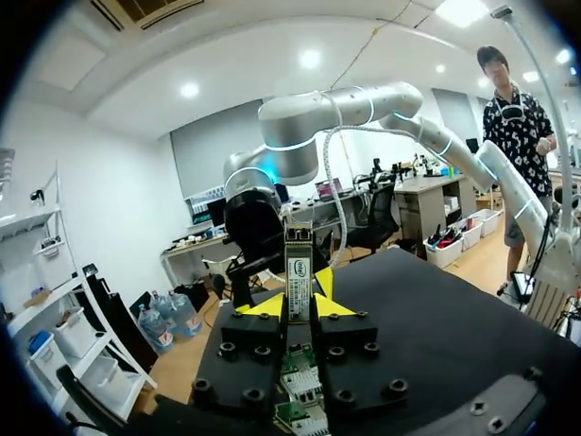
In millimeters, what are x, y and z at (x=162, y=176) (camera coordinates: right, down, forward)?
(-2108, -680, 2716)

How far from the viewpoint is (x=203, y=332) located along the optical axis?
1609 mm

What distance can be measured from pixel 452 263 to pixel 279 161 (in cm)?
196.2

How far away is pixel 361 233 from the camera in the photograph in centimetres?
173.6

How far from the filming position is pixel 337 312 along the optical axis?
89 millimetres

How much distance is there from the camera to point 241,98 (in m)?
2.547

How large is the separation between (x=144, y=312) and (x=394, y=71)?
4.520 metres

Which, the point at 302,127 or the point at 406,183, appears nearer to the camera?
the point at 302,127

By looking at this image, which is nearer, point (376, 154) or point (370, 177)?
point (370, 177)

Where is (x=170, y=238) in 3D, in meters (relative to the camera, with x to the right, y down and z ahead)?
(-1.849, 0.313, 2.651)

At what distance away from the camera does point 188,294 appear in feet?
6.854

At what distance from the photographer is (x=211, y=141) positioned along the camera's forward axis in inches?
113.62

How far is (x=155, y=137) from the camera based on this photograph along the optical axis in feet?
8.551

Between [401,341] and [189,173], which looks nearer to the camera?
[401,341]

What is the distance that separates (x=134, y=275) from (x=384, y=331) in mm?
2503

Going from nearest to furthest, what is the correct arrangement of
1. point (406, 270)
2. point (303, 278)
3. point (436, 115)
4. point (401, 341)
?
1. point (303, 278)
2. point (401, 341)
3. point (406, 270)
4. point (436, 115)

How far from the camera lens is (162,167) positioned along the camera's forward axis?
2739 mm

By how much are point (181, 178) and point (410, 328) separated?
11.605ft

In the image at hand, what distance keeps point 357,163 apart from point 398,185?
1.063 meters

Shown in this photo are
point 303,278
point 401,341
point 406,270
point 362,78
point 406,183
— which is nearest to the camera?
point 303,278

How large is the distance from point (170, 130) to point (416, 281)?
3652 mm

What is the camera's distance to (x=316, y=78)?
2378mm

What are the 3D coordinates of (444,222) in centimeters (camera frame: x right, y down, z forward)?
(163.8, 4.6, 165.8)
